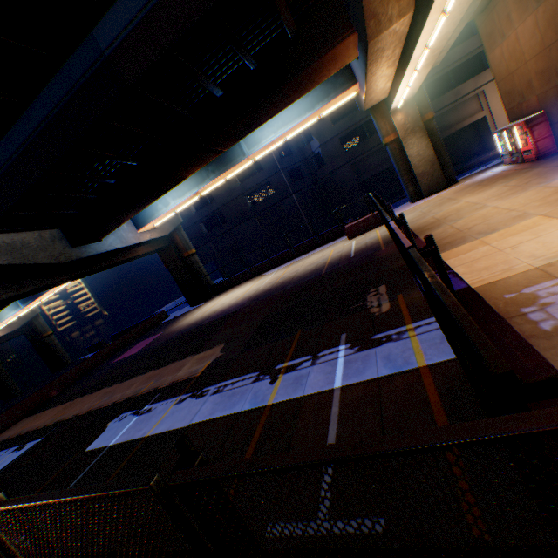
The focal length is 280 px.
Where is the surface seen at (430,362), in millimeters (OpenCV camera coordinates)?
(2461, 1355, 4539)

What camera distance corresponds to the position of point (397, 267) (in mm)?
9445

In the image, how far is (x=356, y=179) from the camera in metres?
30.4

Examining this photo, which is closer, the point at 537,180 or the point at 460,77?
the point at 537,180

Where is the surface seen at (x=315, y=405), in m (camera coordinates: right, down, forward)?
(0.64, 2.25, 4.94)

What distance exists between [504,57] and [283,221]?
23118mm

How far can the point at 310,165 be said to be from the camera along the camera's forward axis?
1309 inches

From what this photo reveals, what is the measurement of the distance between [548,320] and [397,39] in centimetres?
1056

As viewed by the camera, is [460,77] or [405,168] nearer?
[405,168]

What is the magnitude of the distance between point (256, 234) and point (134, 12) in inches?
1079

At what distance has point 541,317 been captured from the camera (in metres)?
4.25

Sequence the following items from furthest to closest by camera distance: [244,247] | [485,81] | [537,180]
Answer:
[244,247]
[485,81]
[537,180]

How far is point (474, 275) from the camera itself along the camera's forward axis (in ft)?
21.1

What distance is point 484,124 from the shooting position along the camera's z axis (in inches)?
1053

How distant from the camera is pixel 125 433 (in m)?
7.80

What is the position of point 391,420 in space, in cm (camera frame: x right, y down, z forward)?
(156, 196, 386)

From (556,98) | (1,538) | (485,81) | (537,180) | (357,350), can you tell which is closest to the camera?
(1,538)

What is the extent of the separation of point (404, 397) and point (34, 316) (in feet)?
151

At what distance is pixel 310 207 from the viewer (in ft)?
111

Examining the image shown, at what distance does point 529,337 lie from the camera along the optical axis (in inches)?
158

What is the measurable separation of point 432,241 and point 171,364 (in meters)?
11.7

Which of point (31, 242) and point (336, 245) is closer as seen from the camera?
point (31, 242)

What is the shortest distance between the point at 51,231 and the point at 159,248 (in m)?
9.18
